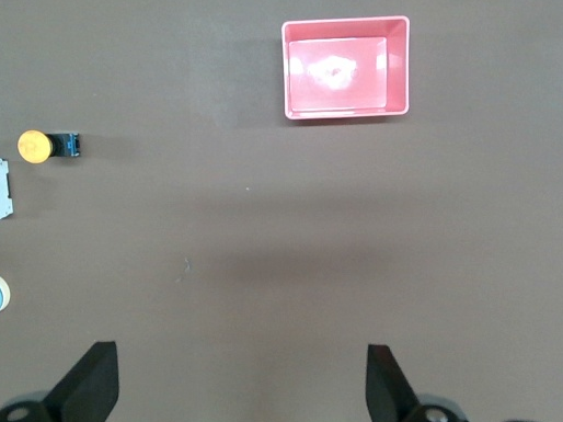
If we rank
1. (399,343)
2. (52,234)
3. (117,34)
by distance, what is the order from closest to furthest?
(117,34)
(52,234)
(399,343)

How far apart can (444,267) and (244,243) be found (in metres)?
0.28

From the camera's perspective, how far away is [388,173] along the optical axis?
1.897ft

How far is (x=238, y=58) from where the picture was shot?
545mm

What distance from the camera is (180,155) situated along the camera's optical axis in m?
0.57

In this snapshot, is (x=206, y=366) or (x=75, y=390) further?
(x=206, y=366)

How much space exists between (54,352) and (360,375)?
0.46 m

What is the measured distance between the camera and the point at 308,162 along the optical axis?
1.882 feet

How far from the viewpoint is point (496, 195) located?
1.921ft

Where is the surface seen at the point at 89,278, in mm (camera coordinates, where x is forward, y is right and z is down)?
(604, -276, 97)

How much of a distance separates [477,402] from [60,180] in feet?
2.27

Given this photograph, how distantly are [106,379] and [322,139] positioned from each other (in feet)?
1.53

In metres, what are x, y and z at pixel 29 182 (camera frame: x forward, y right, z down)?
(0.575, -0.349, -0.039)

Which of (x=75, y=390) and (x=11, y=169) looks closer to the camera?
(x=75, y=390)

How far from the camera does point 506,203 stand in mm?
588

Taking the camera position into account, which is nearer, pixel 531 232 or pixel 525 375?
pixel 531 232

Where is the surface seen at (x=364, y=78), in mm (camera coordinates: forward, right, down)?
(550, 108, -173)

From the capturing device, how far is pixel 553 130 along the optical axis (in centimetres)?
56.8

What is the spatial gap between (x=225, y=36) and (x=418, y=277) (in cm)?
42.3

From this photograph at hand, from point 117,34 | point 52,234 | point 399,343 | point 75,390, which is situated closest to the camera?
point 75,390

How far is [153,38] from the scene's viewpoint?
1.767 ft

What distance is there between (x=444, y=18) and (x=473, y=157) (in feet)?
0.61

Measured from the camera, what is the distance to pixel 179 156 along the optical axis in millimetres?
570
